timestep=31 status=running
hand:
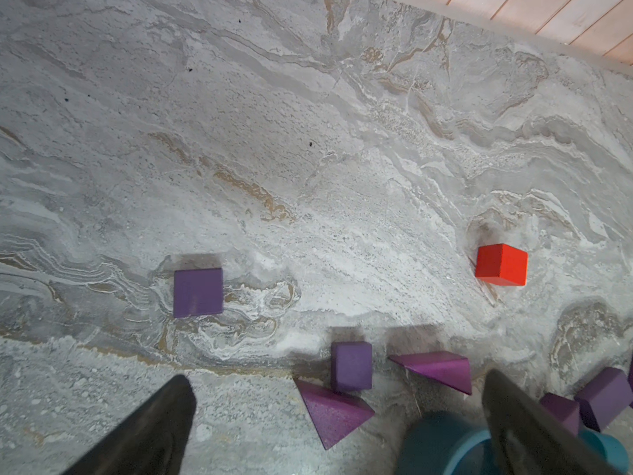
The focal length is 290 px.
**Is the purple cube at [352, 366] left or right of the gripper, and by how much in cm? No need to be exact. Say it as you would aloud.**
One centimetre right

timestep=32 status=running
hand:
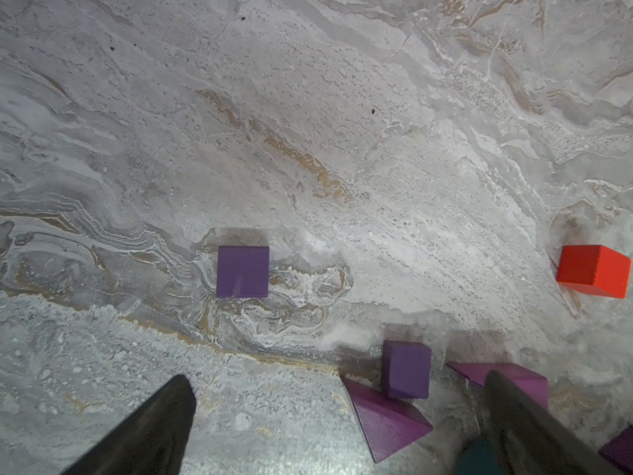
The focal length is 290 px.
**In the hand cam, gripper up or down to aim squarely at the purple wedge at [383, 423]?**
Down

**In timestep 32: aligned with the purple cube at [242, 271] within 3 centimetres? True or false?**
False

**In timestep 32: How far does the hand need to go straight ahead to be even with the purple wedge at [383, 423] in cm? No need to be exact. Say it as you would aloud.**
Four centimetres

